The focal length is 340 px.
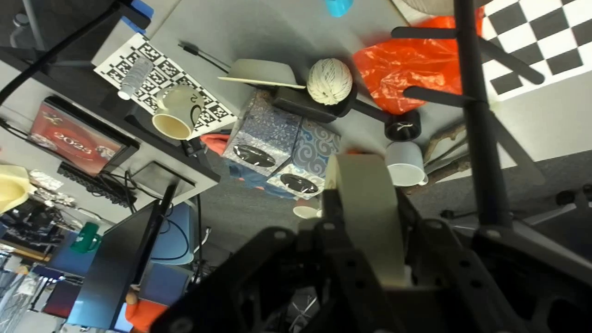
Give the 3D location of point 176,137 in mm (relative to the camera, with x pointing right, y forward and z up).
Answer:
(-288, 814, 71)

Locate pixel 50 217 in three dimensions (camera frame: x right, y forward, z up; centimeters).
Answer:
(-148.8, 204.8, -30.4)

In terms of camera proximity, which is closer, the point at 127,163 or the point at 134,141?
the point at 134,141

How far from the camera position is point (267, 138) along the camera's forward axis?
0.671 metres

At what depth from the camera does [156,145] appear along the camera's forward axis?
109.7 centimetres

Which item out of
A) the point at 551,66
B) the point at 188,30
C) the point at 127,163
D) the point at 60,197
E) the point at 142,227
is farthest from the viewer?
the point at 60,197

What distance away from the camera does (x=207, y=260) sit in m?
5.319

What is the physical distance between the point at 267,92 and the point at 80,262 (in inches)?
118.12

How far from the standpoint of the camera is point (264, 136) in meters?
0.669

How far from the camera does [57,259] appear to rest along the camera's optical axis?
280.8 cm

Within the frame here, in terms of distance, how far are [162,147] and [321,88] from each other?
709 mm

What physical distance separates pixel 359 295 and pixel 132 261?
947 millimetres

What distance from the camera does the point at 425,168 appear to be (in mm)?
817

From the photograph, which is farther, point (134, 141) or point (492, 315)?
point (134, 141)

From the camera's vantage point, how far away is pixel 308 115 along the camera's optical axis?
0.708m

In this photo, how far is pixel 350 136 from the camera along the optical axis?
80.0cm

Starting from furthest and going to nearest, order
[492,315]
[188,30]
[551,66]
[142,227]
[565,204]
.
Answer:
[565,204], [142,227], [188,30], [551,66], [492,315]

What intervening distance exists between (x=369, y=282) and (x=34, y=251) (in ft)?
11.676

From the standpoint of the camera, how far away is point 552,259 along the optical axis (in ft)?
0.341

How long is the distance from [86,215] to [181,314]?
2.108 m

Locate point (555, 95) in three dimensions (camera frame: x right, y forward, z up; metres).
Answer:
(0.456, 0.599, 0.125)

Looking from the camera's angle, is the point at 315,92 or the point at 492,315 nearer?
the point at 492,315

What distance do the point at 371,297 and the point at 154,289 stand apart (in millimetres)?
4291
